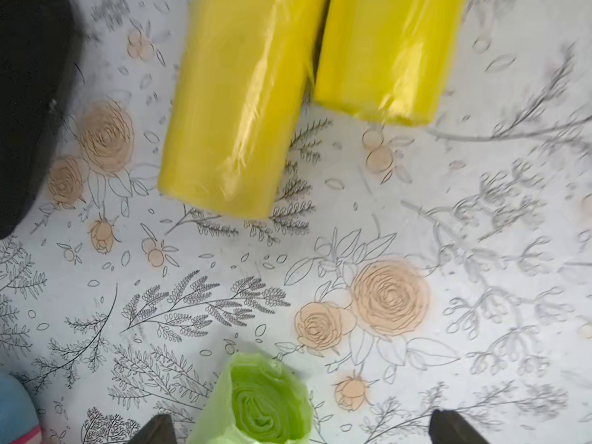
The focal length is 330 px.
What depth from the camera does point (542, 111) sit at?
0.472 feet

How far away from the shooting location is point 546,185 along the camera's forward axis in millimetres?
146

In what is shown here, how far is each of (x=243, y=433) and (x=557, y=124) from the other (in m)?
0.19

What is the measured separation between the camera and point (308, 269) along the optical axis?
6.98 inches

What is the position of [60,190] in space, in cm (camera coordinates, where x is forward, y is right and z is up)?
(21.0, -14.8, 1.8)

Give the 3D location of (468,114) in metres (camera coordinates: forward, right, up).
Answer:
(0.151, 0.078, 0.045)

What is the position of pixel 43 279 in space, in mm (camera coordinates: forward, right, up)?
(223, -170, -37)

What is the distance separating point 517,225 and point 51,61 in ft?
0.84

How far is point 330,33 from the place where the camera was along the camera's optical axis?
5.00 inches

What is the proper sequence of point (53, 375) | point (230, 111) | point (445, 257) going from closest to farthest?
point (230, 111) → point (445, 257) → point (53, 375)

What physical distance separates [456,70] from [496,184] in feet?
0.17

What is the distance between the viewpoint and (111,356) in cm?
21.7

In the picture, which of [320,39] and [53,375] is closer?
[320,39]

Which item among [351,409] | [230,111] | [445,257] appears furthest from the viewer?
[351,409]

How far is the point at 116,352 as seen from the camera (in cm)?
21.5

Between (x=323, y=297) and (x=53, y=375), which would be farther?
(x=53, y=375)

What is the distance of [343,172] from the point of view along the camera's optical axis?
0.17m

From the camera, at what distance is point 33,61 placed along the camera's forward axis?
0.19 meters

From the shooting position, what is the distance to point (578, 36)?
13.8 centimetres

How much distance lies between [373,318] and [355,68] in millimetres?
113

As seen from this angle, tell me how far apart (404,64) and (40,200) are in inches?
8.93

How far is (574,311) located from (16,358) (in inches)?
13.67
